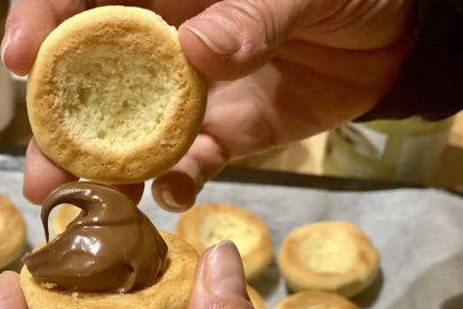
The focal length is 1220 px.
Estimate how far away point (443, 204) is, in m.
0.535
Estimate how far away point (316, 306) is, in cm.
51.0
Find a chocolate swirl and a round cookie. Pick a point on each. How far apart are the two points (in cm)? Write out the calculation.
Chocolate swirl: pixel (98, 242), depth: about 34.7 cm
Round cookie: pixel (114, 95), depth: about 36.8 cm
Difference in the image plane: about 4.5 cm
Depth difference = 36.8 - 34.7 = 2.1 cm
Straight-line distance = sqrt(difference in the image plane^2 + depth difference^2) = sqrt(4.5^2 + 2.1^2) = 5.0 cm
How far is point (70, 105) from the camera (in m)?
0.367
